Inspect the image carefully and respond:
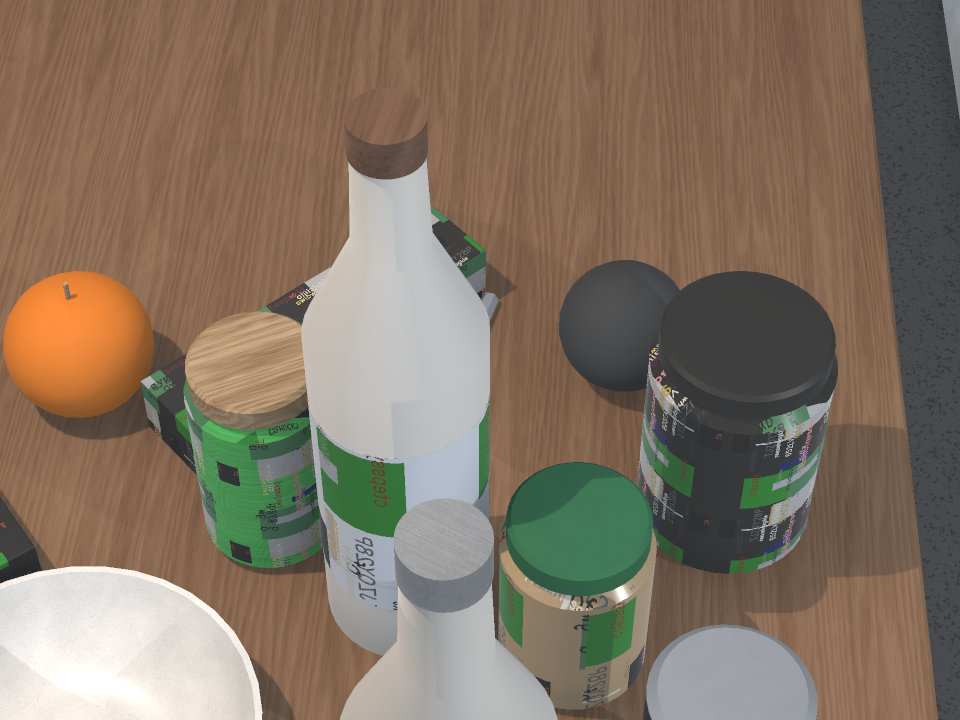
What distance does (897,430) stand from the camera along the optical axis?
100.4 centimetres

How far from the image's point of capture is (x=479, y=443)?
32.59 inches

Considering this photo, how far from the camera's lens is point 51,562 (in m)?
0.951

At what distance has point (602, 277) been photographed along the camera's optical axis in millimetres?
986

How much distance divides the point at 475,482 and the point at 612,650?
0.317ft

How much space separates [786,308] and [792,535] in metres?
0.120

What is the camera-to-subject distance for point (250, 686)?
0.861 metres

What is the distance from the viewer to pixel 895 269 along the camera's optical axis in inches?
82.90

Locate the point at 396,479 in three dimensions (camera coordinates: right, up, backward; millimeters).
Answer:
(-34, -49, -813)

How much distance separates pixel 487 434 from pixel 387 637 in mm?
124

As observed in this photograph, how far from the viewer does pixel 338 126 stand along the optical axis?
3.778ft

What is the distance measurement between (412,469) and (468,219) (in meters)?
0.319

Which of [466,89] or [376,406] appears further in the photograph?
[466,89]

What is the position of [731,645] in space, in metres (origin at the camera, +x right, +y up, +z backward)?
(0.098, -0.112, -0.777)

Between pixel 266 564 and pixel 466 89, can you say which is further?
pixel 466 89

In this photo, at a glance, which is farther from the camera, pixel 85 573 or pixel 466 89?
pixel 466 89

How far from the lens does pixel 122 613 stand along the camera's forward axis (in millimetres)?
904
